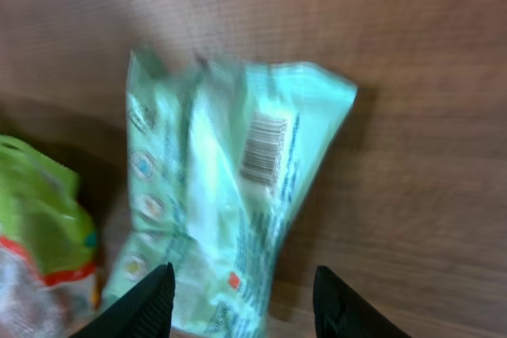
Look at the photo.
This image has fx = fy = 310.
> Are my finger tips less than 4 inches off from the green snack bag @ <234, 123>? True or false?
True.
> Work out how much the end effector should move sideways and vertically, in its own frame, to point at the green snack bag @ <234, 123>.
0.1 inches to the left, then 1.6 inches up.
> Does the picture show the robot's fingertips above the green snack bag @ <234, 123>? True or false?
False.
